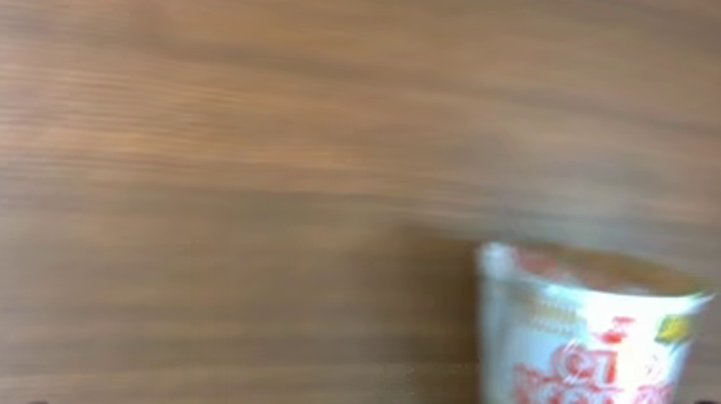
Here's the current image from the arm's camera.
Query: If I drew a straight line from the spot at (300,324) to the spot at (420,218), how long would it be? Give it in mm. No need to be exact. Tell me briefly.
Result: About 75 millimeters apart.
Query: Estimate depth: the spot at (172,166). Give it in mm. No need to be exact. Tell me briefly.
Result: That's 258 millimeters.
Query: Depth estimate for the spot at (338,92), please. Give it in mm. No need to be exact. Tell me briefly.
Result: Roughly 280 millimeters.
Query: Depth reading at the spot at (483,254)? Give it in mm. No need to be exact. Tell me briefly.
Result: Its depth is about 289 millimeters.
Query: I'd like the distance from the camera to the spot at (300,324). Give it in mm. No need to be exact. Tell me briefly.
Result: Its depth is about 278 millimeters.
Query: What distance is there between the spot at (338,92) and the spot at (155,395)? Give it in mm. No need to be exact. Tell me briefly.
Result: They're about 152 millimeters apart.
Query: What's the range from the camera to the spot at (334,326)? Give it in mm. No need to be exact. Tell me briefly.
Result: That's 283 millimeters.
